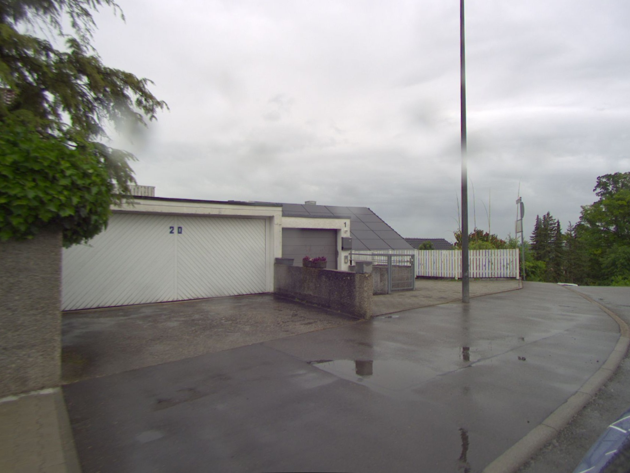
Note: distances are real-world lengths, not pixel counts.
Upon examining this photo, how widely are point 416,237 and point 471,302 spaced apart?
28584mm

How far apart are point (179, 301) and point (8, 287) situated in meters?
5.66

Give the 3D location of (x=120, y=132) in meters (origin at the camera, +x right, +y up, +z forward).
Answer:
(-2.69, 1.38, 5.34)

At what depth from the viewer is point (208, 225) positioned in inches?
386

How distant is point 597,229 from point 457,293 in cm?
8698

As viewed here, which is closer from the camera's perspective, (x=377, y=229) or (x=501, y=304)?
(x=501, y=304)

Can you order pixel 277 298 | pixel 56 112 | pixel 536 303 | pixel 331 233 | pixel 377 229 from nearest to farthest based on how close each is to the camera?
pixel 56 112, pixel 536 303, pixel 277 298, pixel 331 233, pixel 377 229

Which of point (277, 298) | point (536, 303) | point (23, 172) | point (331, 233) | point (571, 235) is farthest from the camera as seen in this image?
point (571, 235)

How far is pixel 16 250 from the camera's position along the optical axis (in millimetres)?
3656

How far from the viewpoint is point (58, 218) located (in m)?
3.82

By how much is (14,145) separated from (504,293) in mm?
10252

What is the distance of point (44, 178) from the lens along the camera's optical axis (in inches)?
143

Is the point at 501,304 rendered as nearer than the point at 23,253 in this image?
No

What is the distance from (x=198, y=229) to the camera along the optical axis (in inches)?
380

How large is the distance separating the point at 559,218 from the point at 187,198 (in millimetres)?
77567

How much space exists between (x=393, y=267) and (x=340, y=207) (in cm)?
1237

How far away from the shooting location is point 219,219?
393 inches

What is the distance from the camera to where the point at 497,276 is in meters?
14.4

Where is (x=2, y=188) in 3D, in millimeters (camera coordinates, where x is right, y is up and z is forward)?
(-2801, 413, 3445)

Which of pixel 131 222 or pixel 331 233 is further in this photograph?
pixel 331 233

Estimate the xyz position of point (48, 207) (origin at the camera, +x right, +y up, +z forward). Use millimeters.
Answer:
(-2511, 259, 3635)

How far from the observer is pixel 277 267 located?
417 inches

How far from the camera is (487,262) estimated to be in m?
15.0
